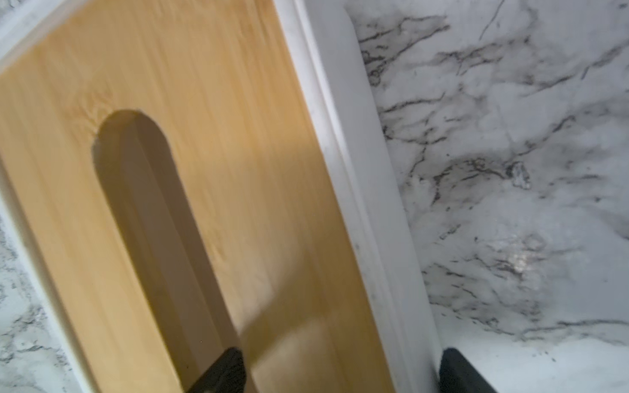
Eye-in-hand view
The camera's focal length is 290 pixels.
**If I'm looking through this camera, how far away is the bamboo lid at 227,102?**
7.8 centimeters

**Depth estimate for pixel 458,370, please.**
7.7 centimeters

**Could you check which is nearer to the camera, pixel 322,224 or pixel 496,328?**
pixel 322,224

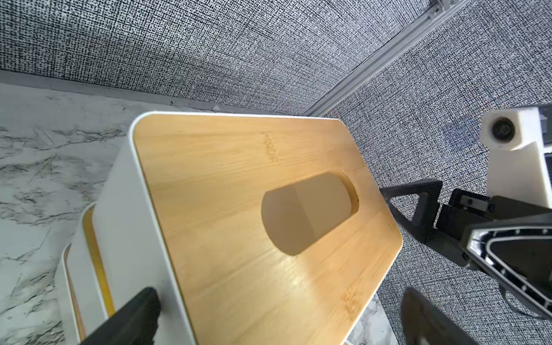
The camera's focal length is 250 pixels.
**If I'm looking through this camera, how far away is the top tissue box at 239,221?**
11.0 centimeters

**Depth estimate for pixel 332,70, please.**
66.9 centimeters

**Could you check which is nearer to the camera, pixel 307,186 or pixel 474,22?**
pixel 307,186

